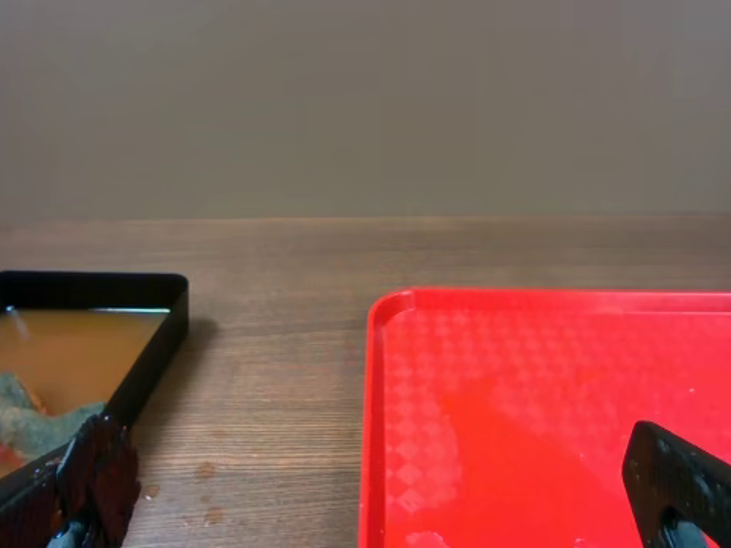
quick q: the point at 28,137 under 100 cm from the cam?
yes

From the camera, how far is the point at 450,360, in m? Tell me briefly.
Seen from the camera, the point at 450,360 lies at a depth of 0.376 m.

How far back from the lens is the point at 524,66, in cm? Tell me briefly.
The camera is separated from the point at 524,66 by 53.3 cm.

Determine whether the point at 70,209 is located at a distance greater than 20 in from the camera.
yes

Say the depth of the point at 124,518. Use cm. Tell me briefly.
The depth of the point at 124,518 is 9.3 cm.

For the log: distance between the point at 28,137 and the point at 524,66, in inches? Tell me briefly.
The estimated distance from the point at 524,66 to the point at 28,137 is 21.9 in.

